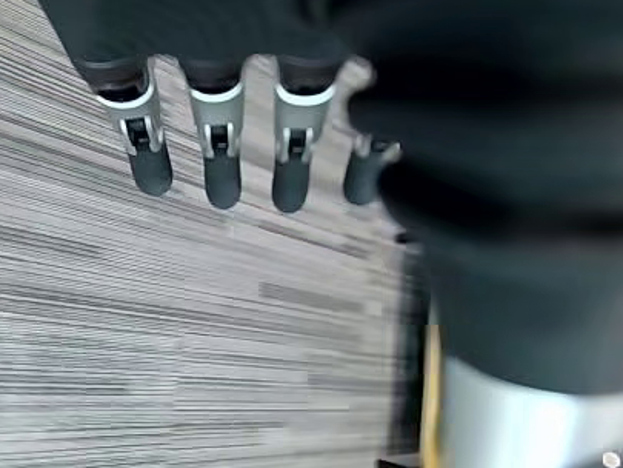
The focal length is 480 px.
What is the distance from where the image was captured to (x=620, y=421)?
2.41 inches

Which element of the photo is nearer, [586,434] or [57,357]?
[586,434]

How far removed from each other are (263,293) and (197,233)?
16.7 centimetres

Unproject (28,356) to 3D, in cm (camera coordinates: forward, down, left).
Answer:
(58.8, 15.7, 36.2)

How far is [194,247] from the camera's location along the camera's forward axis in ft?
2.506

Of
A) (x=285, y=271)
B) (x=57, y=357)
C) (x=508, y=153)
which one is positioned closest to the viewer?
(x=508, y=153)

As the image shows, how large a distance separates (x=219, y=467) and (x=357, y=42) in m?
0.825

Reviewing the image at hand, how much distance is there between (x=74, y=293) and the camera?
63.4 centimetres

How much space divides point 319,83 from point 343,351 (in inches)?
35.92

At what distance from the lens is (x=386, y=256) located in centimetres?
109.8

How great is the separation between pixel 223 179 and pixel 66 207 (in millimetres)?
546

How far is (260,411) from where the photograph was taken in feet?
2.711

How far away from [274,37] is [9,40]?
668 mm

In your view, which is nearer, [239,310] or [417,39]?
[417,39]

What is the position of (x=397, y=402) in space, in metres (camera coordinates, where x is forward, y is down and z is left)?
(1.093, 0.394, -0.199)

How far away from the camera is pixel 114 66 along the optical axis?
100 mm

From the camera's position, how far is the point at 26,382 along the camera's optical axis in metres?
0.585

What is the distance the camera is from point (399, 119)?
2.51 inches

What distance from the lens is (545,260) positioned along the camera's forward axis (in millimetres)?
55

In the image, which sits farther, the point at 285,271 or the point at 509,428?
the point at 285,271

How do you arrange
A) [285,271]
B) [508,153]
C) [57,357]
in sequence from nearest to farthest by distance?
[508,153] → [57,357] → [285,271]

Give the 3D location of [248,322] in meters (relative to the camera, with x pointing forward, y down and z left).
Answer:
(0.823, 0.156, 0.112)

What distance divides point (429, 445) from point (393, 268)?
40.2cm
